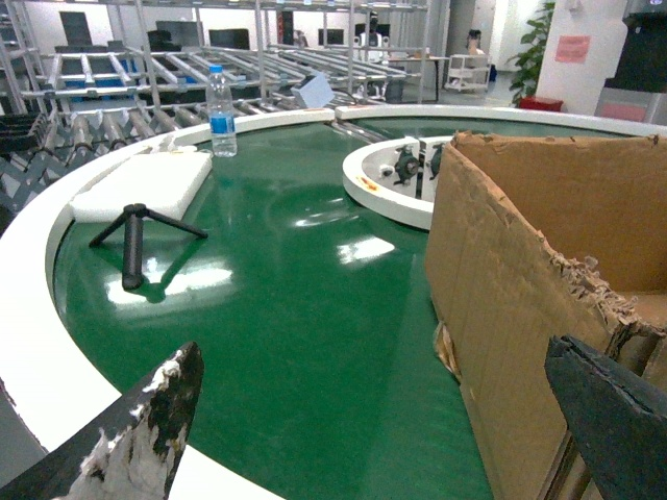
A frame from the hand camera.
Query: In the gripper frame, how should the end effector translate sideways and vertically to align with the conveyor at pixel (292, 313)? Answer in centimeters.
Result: Left by 6.7 centimeters; down by 23.9 centimeters.
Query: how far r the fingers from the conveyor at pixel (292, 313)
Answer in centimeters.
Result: Approximately 40.8 centimeters.
